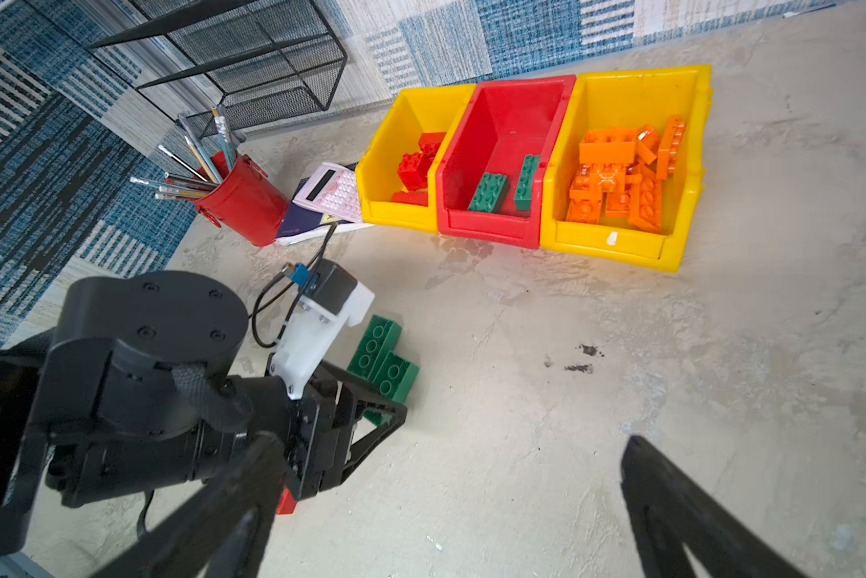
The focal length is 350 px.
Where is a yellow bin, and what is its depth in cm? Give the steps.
Location: (633, 98)
Edges: (609, 259), (644, 70)
Apparent size = √((644 - 609)² + (259 - 70)²) = 192 px
Real size ≈ 18.1 cm
Depth = focal length × real size / apparent size = 350 × 18.1 / 192 = 33.0 cm
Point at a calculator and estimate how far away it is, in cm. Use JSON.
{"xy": [329, 192], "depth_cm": 52.6}
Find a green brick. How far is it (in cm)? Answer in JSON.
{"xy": [493, 186], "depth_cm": 41.5}
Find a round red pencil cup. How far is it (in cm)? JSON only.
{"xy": [244, 203], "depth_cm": 50.8}
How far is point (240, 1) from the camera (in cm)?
49.8
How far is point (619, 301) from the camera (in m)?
0.325
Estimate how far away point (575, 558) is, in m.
0.252
